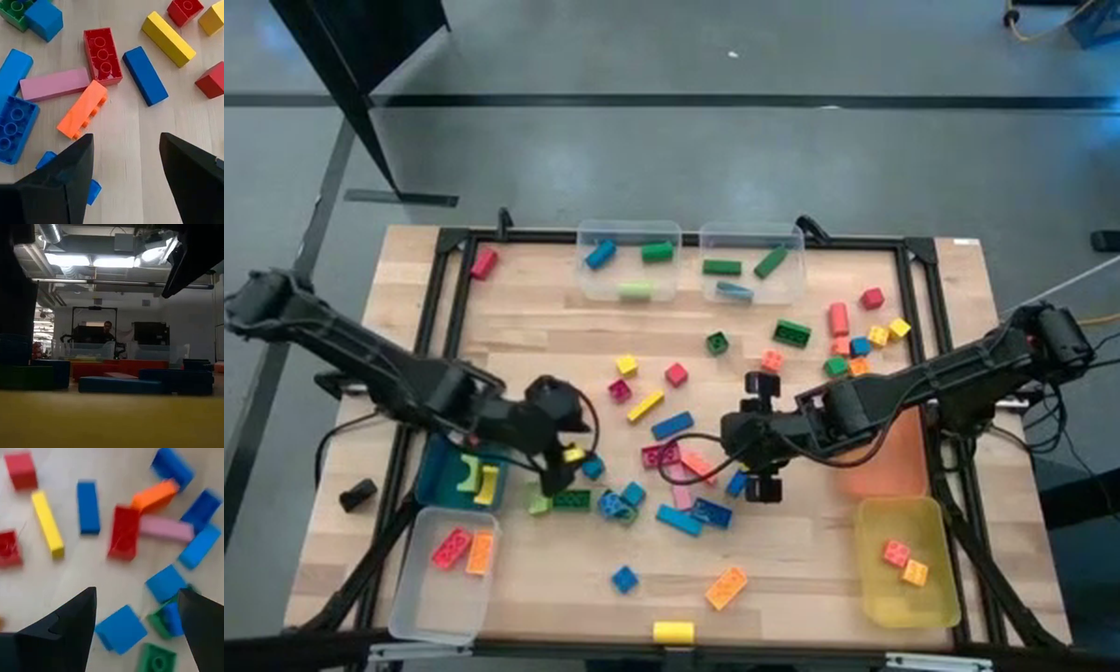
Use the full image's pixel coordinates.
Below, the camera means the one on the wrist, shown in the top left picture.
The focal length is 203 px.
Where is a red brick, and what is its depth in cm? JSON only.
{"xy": [102, 55], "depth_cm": 23.6}
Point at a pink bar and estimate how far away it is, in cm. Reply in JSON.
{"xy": [55, 84], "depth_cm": 22.4}
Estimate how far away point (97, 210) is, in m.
0.218
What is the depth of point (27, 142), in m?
0.221
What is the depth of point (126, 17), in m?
0.270
